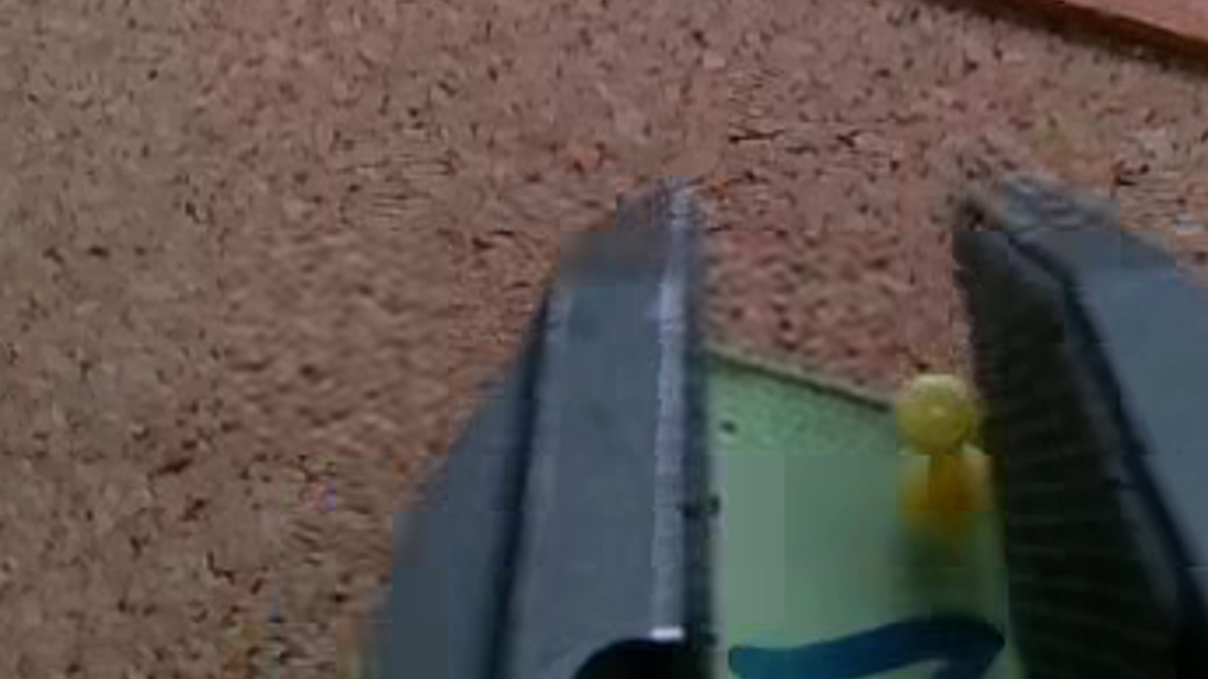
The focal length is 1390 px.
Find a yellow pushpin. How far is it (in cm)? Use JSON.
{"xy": [947, 474], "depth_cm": 10.4}
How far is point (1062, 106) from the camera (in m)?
0.131
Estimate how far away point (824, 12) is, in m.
0.140
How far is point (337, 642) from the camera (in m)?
0.101
